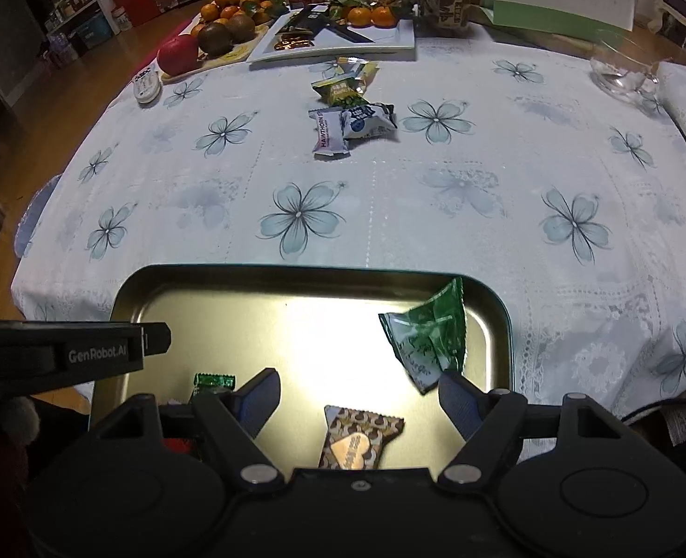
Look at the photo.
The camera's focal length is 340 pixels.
Query: From the camera's point of view, is the spot at pixel 64,270 or the heart-printed brown snack near 358,443 farther away?
Result: The spot at pixel 64,270.
Query: From the camera, how far is the gold tray near 500,328, in metres?
Result: 0.212 metres.
Query: i need the depth for the spot at pixel 254,208
(Unit: metres)
Result: 0.319 metres.
Query: What's the distance to the spot at pixel 356,127 from the camera position, in metres?
Result: 0.322 metres.
